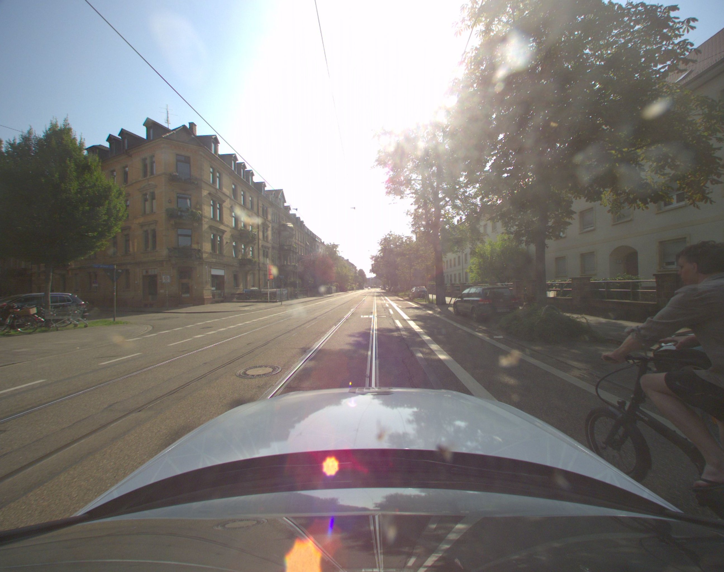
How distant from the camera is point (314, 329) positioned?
414 inches

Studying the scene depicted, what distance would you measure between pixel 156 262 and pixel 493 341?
96.3 feet

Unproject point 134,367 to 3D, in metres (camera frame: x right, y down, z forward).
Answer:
(-5.08, 1.78, 5.91)

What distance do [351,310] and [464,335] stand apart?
1185 cm

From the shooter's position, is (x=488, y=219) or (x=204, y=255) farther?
(x=204, y=255)

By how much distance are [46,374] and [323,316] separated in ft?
35.4

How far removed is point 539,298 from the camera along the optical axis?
322 inches

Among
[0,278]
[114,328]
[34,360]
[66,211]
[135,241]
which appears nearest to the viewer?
[34,360]

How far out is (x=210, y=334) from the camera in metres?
10.4

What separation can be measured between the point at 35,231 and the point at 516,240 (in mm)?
17998

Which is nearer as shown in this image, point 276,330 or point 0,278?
point 276,330

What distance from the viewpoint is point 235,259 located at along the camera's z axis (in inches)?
1335

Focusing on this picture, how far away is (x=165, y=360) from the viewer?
20.7 ft

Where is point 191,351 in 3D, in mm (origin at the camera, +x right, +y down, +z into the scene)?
(-4720, 1772, 7266)

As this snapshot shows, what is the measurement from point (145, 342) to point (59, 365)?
120 inches

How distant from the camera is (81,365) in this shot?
6.31 m

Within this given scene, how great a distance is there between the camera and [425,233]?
63.0 ft

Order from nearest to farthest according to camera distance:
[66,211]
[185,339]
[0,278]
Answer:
[185,339] → [66,211] → [0,278]

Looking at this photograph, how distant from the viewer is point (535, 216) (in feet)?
26.5

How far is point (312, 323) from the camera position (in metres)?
12.8

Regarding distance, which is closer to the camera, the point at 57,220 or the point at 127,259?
the point at 57,220

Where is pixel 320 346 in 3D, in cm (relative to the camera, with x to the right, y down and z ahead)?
(-132, 172, 759)

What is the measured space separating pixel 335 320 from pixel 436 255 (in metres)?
9.26
